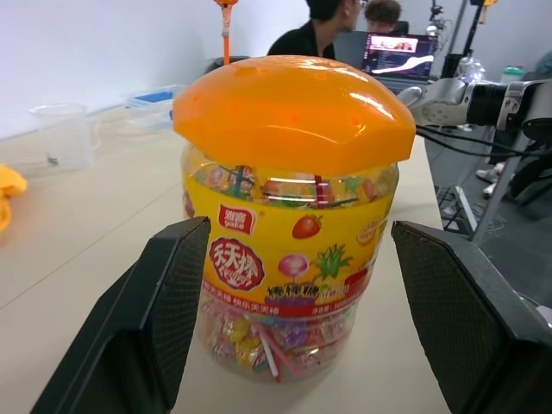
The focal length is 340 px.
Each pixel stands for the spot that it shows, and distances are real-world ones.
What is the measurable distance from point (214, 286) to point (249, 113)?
0.09 m

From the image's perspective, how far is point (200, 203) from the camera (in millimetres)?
156

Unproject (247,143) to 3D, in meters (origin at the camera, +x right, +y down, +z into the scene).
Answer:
(-0.011, -0.025, 0.129)

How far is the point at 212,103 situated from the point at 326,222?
6.7 centimetres

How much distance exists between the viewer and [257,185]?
0.14 metres

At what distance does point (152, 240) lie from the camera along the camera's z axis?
0.251 ft

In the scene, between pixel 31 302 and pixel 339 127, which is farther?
pixel 31 302

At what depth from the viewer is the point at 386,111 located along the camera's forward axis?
137 mm

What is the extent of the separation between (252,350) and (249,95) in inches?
6.05

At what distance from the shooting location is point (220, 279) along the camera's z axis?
0.17 m

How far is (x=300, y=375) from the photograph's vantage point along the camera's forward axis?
9.30 inches

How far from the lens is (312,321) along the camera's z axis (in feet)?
0.61

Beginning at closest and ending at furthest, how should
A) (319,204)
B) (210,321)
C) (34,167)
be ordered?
(319,204) < (210,321) < (34,167)

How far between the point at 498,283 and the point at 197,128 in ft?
0.38

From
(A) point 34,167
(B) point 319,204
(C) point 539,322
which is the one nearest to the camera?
(C) point 539,322

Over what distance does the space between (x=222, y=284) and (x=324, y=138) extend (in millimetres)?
91

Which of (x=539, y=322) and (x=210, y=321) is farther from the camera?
(x=210, y=321)

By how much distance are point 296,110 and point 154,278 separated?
0.08 meters

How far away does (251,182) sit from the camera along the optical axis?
14.1cm

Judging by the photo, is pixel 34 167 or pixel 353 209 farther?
pixel 34 167

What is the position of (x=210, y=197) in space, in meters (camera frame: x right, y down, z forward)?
(-0.029, -0.005, 0.150)

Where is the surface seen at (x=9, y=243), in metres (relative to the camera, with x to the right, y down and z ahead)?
(-0.274, 0.036, 0.343)

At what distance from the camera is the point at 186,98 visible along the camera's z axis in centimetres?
15.0
